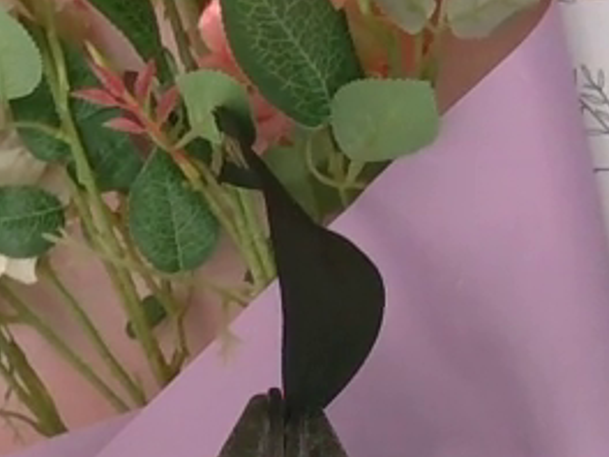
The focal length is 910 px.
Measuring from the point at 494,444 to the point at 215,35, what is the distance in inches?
5.83

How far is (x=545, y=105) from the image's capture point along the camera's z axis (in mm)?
247

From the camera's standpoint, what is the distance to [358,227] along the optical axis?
0.274m

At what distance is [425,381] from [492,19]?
108 mm

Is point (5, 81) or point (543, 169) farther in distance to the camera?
point (5, 81)

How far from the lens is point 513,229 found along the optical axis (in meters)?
0.257

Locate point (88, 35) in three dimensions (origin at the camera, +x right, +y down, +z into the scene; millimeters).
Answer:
(-70, -62, 299)

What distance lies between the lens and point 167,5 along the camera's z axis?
27.5 cm

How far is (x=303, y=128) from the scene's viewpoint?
0.255m

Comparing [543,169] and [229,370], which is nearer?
[543,169]

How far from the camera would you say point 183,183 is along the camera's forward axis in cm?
28.4

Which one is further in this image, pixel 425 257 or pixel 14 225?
pixel 14 225

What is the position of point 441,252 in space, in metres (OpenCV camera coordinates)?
(0.040, 0.007, 0.266)

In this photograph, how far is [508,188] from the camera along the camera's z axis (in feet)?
0.834

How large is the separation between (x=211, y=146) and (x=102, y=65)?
1.70 inches

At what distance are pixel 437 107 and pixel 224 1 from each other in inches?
2.61

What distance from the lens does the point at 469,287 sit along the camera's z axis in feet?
0.870

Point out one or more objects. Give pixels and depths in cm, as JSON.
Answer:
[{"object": "flowers", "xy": [275, 31], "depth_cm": 25.1}]
